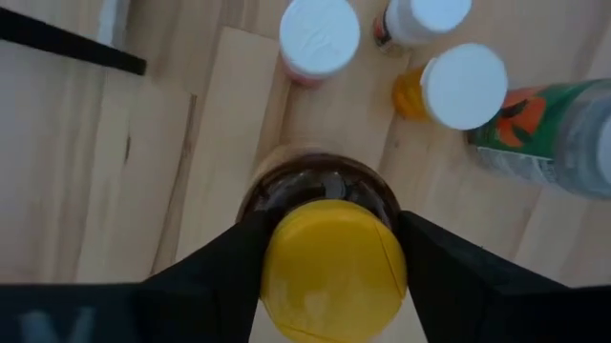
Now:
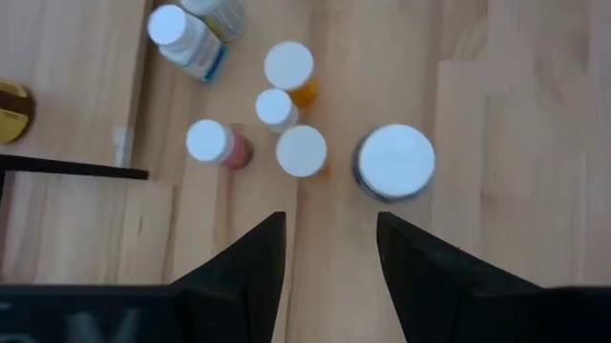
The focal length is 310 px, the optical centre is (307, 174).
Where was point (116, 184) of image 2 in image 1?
[81, 71]
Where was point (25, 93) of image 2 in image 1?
out of view
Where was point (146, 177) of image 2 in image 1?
[141, 70]
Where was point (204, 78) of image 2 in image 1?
out of view
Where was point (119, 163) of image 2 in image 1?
[102, 36]
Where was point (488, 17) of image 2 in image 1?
out of view
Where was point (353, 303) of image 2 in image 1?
hidden
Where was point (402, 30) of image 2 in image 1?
out of view
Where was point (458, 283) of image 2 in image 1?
on the gripper
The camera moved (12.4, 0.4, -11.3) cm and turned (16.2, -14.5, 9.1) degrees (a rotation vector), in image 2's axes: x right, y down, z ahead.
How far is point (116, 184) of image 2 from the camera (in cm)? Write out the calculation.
In image 1: (81, 71)
Lens distortion: small
With the camera's turn undone = (81, 71) rotated by (-16.2, 14.5, -9.1) degrees = (185, 194)
Shift in x = 185 - 116 = 69 px
Pixels from centre = 185 - 307 = -122 px
Depth = (focal length * move right - pixels from centre * move ahead) / shift = (310 * 12.4 - (-122) * (-11.3)) / 69 = (3844 - 1378.6) / 69 = 2465.4 / 69 = 35.7 cm
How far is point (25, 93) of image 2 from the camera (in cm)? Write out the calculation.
In image 1: out of view, so can't triangulate
Depth ≈ 33.2 cm
